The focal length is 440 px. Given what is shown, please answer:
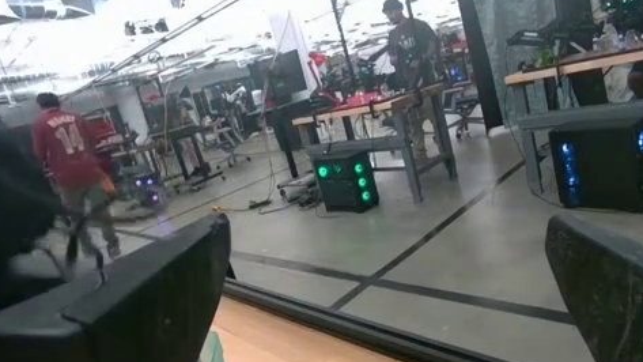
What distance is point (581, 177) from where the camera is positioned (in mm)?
2487

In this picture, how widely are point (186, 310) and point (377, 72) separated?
377.1 cm

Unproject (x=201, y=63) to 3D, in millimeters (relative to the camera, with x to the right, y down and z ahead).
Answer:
(-1336, -1327, 5012)

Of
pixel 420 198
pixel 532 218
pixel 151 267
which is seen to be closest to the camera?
pixel 151 267

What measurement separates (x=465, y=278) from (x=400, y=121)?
62.81 inches

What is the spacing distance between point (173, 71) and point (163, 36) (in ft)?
1.27

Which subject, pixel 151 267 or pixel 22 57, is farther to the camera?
pixel 22 57

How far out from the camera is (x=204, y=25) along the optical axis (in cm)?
490.9

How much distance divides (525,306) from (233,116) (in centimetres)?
395.1

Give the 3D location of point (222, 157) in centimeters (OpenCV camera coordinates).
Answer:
(-112.2, -27.7, 512.0)

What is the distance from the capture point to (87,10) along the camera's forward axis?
4659 millimetres

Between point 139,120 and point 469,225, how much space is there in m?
3.86

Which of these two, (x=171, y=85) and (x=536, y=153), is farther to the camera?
(x=171, y=85)

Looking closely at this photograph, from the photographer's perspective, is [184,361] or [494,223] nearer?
[184,361]

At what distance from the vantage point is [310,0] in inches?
190.08

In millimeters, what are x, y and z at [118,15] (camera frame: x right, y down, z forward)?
(-2142, -1758, 4750)

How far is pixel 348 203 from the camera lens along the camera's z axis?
3.63 meters

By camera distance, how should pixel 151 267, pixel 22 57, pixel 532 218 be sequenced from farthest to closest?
pixel 22 57
pixel 532 218
pixel 151 267

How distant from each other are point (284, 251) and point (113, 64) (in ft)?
10.19

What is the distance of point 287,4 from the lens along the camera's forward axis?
488.7 centimetres

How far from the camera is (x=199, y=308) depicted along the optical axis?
0.297ft

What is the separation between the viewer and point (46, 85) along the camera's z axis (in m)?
4.65

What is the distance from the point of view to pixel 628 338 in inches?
3.09
